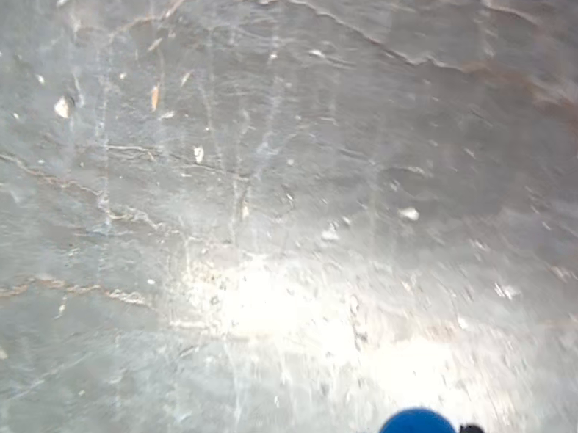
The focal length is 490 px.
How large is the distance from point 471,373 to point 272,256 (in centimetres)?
7.7

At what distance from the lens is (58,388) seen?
0.672ft

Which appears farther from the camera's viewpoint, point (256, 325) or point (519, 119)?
point (256, 325)

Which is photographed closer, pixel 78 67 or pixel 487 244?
pixel 487 244

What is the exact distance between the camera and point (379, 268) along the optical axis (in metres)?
0.163

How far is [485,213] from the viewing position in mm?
150

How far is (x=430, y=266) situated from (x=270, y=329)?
0.059m

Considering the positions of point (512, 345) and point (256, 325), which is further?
point (256, 325)

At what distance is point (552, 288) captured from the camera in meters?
0.148

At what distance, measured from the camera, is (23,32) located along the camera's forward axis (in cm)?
18.1

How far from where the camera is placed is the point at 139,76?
0.566 feet

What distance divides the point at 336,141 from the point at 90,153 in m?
0.082

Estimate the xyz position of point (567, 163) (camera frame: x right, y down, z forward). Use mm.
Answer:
(87, -16, 139)

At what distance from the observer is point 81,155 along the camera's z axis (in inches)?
7.23

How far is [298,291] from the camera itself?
0.172 metres

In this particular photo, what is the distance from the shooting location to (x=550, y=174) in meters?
0.141

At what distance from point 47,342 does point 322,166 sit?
116 mm

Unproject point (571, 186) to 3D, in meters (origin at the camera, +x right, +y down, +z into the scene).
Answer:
(0.089, -0.009, 0.140)

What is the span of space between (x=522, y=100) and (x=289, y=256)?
0.089 m

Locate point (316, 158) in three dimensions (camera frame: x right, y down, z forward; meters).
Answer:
(0.010, -0.018, 0.161)

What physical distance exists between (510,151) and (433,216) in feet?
0.103
